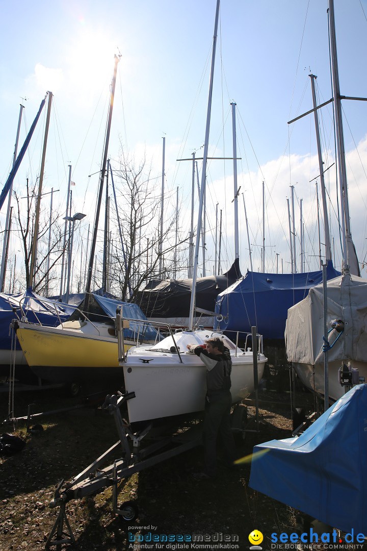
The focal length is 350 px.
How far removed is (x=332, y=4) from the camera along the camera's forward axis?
31.2 feet

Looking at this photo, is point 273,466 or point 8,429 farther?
point 8,429

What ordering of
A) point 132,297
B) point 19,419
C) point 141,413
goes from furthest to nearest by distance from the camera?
point 132,297 → point 19,419 → point 141,413

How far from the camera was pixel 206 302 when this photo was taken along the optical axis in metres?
16.6

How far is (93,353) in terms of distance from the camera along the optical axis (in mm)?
7848

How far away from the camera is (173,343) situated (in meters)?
6.46

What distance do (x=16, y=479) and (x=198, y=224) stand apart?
6355mm

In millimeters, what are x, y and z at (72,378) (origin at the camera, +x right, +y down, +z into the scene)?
(-2556, 2369, 8000)

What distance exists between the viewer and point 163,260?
1488 centimetres

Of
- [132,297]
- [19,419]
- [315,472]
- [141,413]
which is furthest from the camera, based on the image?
[132,297]

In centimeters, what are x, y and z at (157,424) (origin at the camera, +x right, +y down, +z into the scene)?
(-38, 219, 512)

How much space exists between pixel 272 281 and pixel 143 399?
325 inches

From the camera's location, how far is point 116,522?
12.2 feet

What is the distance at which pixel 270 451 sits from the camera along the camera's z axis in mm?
3096

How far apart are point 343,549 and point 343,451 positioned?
0.87 metres

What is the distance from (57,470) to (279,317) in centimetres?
791

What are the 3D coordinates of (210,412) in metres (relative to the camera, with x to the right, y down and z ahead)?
(0.37, 1.90, 4.83)

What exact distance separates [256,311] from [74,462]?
24.5ft

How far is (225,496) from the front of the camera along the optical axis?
4.25 m

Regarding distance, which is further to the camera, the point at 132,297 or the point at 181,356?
the point at 132,297

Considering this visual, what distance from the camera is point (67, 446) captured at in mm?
5793

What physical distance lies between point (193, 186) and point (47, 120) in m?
11.2
